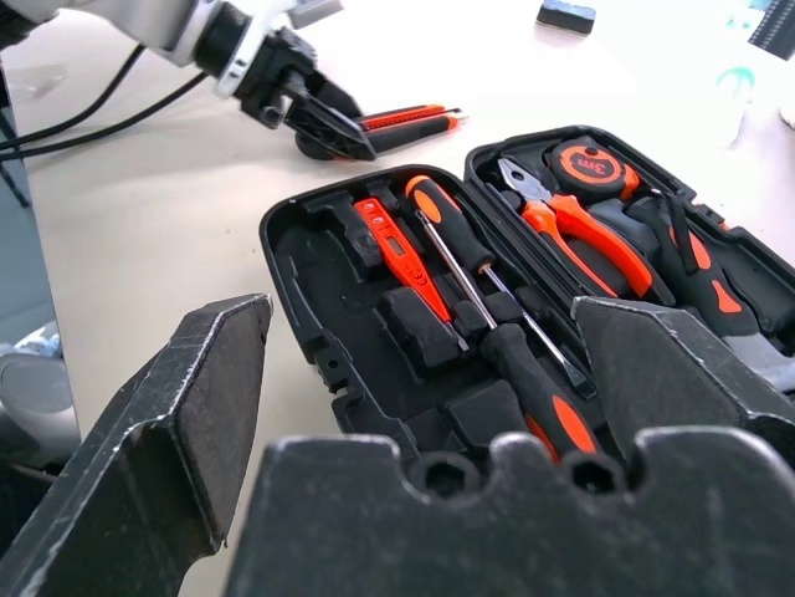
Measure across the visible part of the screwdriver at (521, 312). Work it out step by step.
Real span ≈ 17.0 cm
Endpoints: (415, 178), (589, 397)
Apparent span = √((589 - 415)² + (397 - 178)²) = 280 px
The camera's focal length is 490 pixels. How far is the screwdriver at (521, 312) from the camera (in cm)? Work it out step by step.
Distance from the camera = focal length × real span / apparent span = 490 × 17.0 / 280 = 29.8 cm
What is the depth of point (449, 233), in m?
0.304
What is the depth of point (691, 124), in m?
0.441
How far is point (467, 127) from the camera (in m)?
0.404
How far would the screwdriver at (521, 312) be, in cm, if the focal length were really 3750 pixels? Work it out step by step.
Distance from the camera = focal length × real span / apparent span = 3750 × 17.0 / 280 = 227.7 cm
